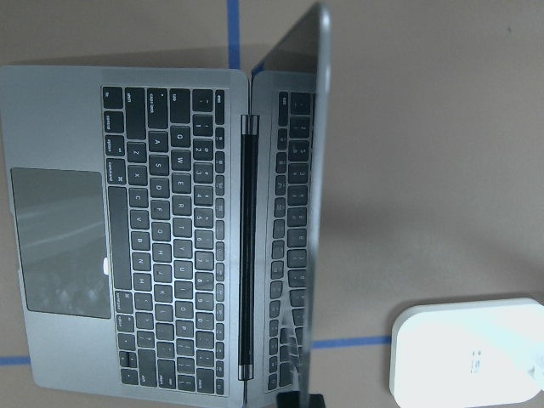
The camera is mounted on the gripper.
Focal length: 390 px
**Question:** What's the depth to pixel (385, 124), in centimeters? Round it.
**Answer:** Roughly 36 centimeters.

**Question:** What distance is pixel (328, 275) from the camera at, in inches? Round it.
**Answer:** Roughly 15 inches.

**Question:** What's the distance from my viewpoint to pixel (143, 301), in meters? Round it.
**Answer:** Roughly 0.36 meters.

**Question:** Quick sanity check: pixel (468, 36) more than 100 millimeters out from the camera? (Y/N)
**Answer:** Y.

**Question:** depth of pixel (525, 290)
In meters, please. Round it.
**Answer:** Roughly 0.41 meters.

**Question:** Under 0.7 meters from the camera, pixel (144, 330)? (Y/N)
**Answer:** Y.

